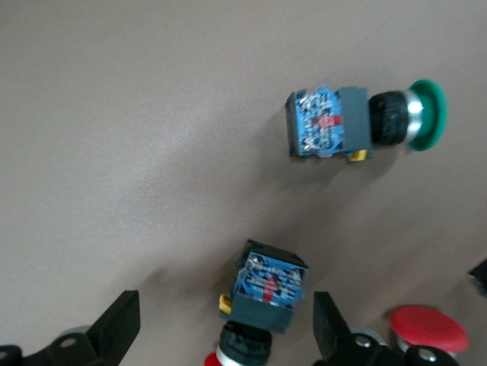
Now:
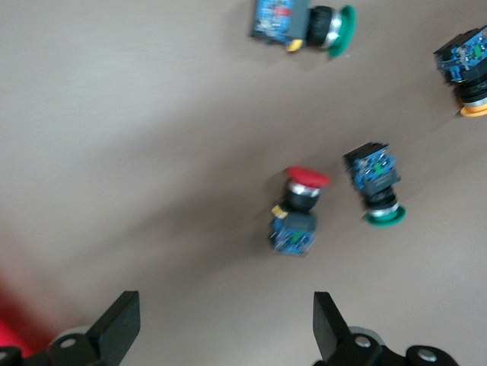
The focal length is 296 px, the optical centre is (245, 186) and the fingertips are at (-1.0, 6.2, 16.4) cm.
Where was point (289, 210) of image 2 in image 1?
out of view
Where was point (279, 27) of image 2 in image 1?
[333, 142]
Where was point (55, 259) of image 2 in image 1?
out of view
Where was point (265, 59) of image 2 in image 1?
[317, 176]
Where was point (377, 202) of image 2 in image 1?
out of view
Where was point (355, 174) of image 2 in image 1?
out of view
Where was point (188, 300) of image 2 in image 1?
out of view
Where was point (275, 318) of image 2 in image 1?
out of view
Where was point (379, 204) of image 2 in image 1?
out of view
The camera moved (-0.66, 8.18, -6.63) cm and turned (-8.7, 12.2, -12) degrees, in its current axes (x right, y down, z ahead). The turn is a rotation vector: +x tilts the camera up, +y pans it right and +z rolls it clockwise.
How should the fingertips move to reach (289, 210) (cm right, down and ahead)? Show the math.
Match in image 1: out of view, so can't triangulate
Estimated depth ≈ 27.2 cm
Right of the camera = (x − centre x) × depth / focal length = (289 − 245) × 27.2 / 296 = 4.0 cm
Down from the camera = (y − centre y) × depth / focal length = (210 − 186) × 27.2 / 296 = 2.2 cm
From the fingertips = (right, down, depth) − fingertips = (4.0, 2.2, 27.2) − (-1.0, 6.2, 16.4) = (5.0, -4.0, 10.8) cm
Between the fingers? no
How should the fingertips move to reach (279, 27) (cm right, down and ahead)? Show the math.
Match in image 1: (333, 142)
Lens distortion: small
Without the rotation = (333, 142) rotated by (8.7, -12.2, 12) degrees = (281, 111)
Shift in y = 111 − 27 = 84 px
Pixels from centre = 111 − 186 = -75 px
Depth = (focal length × move down − pixels from centre × move ahead) / shift = (296 × 8.18 − (-75) × (-6.63)) / 84 = (2421.28 − 497.25) / 84 = 1924.03 / 84 = 22.9 cm
Right of the camera = (x − centre x) × depth / focal length = (279 − 245) × 22.9 / 296 = 2.6 cm
Down from the camera = (y − centre y) × depth / focal length = (27 − 186) × 22.9 / 296 = -12.3 cm
From the fingertips = (right, down, depth) − fingertips = (2.6, -12.3, 22.9) − (-1.0, 6.2, 16.4) = (3.6, -18.5, 6.5) cm
Between the fingers? no
